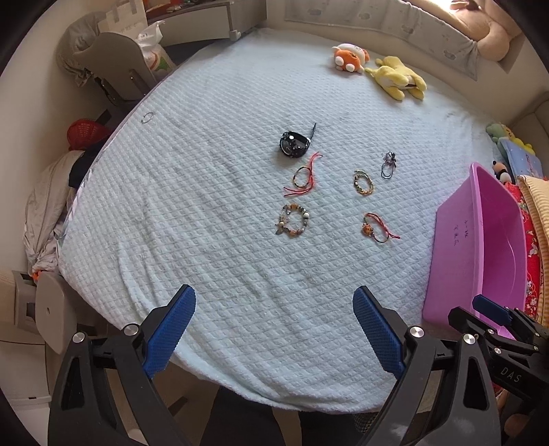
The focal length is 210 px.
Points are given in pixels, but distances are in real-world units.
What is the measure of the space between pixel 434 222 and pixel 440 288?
19.4 cm

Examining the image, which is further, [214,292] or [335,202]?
[335,202]

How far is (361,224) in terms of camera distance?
425mm

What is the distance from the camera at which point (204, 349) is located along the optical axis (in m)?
0.335

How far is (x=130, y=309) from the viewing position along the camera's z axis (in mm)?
353

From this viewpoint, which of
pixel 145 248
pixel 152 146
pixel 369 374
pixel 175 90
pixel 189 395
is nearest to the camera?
pixel 369 374

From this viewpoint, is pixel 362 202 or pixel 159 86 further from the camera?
pixel 159 86

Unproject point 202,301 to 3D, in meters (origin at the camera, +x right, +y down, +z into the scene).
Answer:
(-0.138, 0.136, 0.369)

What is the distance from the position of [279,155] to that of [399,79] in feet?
1.857

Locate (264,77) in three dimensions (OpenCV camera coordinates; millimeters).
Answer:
(-35, -531, 594)

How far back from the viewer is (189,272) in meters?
0.385

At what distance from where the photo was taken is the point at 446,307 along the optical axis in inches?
10.84

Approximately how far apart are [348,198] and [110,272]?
22.86 inches

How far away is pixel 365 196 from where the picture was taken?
1.462ft

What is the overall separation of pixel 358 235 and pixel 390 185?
0.565ft

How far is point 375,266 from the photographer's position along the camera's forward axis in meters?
0.389

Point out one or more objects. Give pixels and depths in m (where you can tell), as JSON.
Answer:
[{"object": "gold bracelet", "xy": [364, 183]}, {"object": "orange charm", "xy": [367, 229], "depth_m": 0.410}, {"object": "beaded bracelet", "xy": [292, 220]}, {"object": "dark cord charm", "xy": [388, 165]}, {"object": "light blue bedspread", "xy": [206, 213], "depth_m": 0.433}, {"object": "grey chair", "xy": [113, 69]}]

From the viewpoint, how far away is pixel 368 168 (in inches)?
18.53
